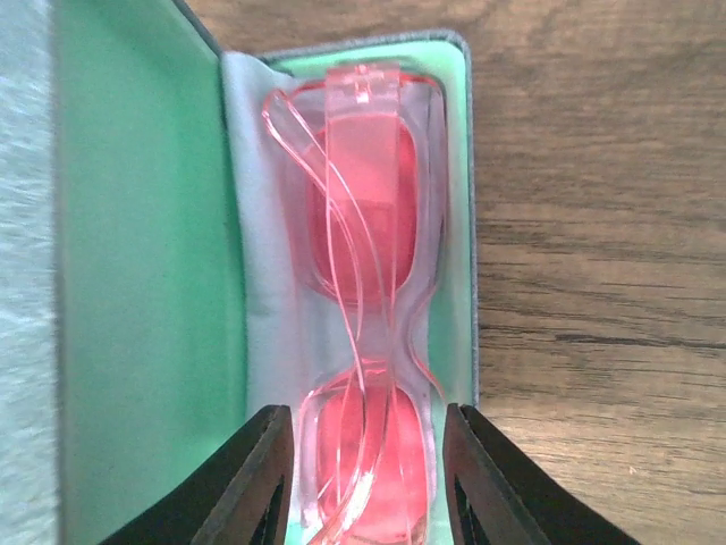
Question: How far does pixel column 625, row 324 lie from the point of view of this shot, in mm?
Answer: 122

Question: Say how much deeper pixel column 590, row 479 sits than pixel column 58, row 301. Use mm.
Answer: 57

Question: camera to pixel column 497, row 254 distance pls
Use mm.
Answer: 129

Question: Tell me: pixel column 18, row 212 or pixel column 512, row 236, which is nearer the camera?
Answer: pixel column 18, row 212

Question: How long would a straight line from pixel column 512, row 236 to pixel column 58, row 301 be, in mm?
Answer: 110

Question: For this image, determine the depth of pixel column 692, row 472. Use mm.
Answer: 119

